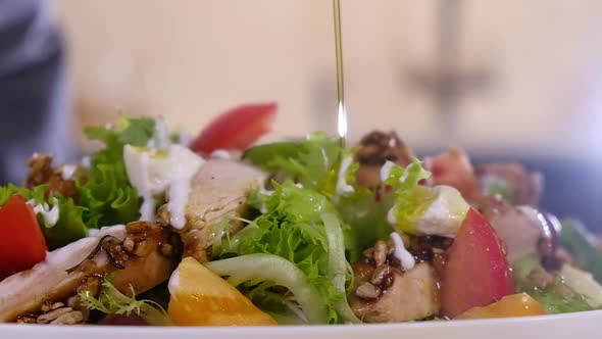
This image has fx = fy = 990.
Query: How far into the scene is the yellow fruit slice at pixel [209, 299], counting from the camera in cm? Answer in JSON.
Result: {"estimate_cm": 36.8}
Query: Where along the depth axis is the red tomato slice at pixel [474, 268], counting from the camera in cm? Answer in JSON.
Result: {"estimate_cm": 40.0}
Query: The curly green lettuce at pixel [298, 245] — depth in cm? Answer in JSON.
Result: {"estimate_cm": 40.2}
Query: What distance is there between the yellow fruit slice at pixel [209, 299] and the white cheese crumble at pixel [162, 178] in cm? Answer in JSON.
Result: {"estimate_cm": 8.3}
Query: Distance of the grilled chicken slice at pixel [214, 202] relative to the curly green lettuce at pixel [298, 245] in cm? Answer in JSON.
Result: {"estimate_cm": 4.1}
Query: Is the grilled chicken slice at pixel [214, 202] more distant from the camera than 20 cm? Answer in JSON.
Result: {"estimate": true}
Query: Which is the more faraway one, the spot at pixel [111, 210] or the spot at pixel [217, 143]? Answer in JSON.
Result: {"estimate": "spot at pixel [217, 143]"}
